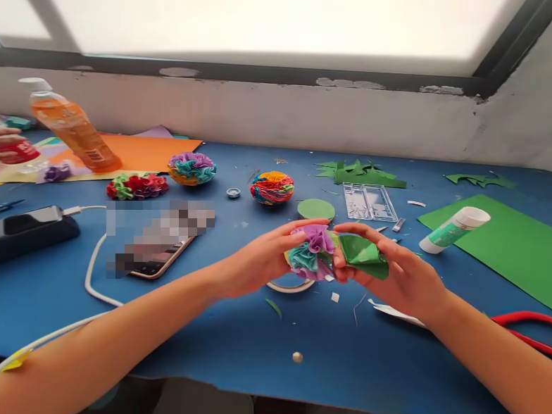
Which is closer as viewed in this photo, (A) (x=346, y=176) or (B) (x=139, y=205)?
(B) (x=139, y=205)

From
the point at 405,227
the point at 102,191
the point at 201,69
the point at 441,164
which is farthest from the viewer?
the point at 441,164

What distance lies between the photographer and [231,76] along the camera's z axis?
50.2 centimetres

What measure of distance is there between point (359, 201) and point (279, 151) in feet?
0.966

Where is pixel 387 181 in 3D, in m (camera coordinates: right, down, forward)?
(0.246, -0.076, 0.478)

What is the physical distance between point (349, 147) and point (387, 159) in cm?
11.3

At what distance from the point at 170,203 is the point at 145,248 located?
0.129m

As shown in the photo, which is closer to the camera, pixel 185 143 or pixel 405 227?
pixel 405 227

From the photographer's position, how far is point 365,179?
0.476 meters

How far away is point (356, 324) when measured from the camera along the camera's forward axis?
10.38 inches

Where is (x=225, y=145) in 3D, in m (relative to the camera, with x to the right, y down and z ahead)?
(-0.144, -0.235, 0.624)

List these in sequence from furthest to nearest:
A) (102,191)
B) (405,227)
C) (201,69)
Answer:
1. (201,69)
2. (102,191)
3. (405,227)

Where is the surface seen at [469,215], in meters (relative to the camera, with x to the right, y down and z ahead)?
(0.237, 0.014, 0.265)

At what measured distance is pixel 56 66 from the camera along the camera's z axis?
0.539m

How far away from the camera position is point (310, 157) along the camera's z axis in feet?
1.864

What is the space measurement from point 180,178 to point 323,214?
278 millimetres

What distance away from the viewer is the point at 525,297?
29.7 cm

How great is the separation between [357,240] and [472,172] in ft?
1.844

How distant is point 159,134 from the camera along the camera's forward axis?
25.40 inches

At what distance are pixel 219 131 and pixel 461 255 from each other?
643mm

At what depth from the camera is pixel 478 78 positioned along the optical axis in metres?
0.442

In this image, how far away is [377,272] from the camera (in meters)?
0.192
